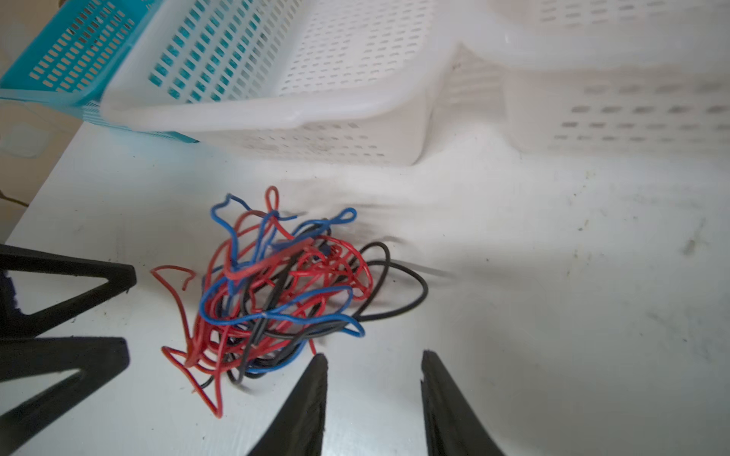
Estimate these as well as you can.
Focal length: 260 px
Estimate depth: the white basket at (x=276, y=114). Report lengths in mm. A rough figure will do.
115 mm
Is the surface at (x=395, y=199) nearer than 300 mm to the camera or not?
yep
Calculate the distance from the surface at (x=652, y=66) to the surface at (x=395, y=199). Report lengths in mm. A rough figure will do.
145 mm
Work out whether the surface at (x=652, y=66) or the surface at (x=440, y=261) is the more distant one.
the surface at (x=440, y=261)
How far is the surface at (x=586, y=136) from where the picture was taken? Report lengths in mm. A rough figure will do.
132 mm
